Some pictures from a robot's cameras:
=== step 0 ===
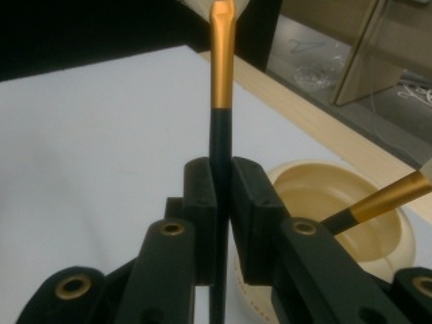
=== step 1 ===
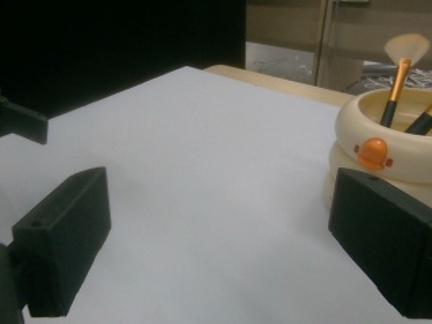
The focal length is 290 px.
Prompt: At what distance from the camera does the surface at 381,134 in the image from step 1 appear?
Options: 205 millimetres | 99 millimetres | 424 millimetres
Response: 205 millimetres

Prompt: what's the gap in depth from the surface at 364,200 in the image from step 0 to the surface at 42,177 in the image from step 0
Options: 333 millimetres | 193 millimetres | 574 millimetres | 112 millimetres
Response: 112 millimetres

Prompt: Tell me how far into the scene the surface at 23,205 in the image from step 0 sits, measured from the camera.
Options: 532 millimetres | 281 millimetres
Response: 281 millimetres

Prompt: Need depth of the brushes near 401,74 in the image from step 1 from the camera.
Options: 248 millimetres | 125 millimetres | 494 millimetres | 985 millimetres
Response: 248 millimetres

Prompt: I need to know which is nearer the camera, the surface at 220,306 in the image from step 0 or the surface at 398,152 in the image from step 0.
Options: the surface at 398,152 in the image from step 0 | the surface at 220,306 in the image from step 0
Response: the surface at 220,306 in the image from step 0

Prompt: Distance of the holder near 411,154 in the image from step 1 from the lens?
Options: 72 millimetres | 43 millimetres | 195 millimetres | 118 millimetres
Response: 195 millimetres

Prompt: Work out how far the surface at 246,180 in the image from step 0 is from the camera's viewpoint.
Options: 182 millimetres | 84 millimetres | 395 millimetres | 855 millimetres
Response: 84 millimetres

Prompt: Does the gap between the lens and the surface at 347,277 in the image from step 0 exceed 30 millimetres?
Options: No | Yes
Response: Yes

